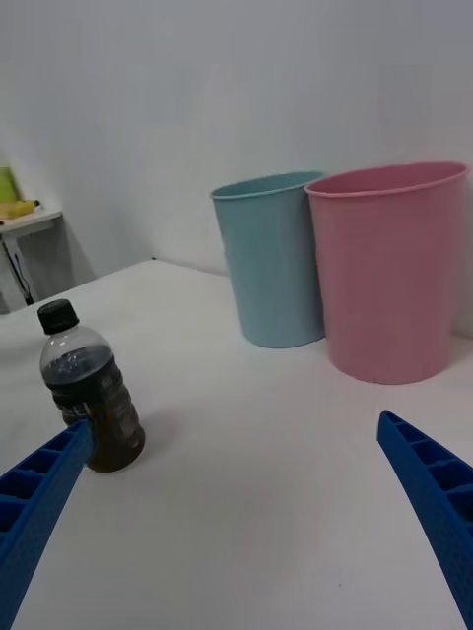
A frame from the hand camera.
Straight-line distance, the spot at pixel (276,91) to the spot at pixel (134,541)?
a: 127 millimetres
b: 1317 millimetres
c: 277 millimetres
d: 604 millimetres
d

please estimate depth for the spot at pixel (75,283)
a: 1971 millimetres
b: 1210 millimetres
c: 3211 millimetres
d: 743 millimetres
a

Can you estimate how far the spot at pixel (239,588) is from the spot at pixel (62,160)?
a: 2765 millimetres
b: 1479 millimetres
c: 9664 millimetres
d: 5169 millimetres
b

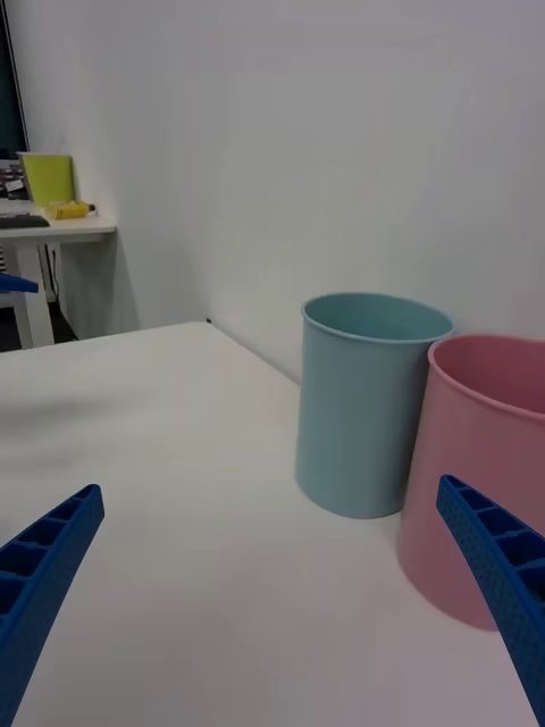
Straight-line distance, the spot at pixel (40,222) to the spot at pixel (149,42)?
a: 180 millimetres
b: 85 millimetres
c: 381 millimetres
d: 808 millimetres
d

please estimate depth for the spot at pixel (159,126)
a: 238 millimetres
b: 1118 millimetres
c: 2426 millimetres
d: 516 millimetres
b

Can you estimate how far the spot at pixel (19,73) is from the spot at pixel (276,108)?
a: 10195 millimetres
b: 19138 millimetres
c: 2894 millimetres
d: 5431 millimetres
c

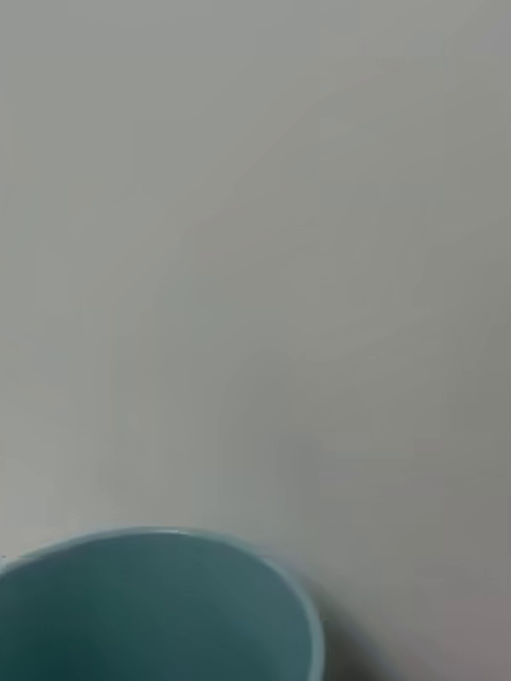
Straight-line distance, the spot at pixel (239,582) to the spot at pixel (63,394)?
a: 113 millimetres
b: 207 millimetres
b

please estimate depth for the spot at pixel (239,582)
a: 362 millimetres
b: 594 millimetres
a

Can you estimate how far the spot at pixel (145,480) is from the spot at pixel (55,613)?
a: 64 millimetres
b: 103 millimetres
b

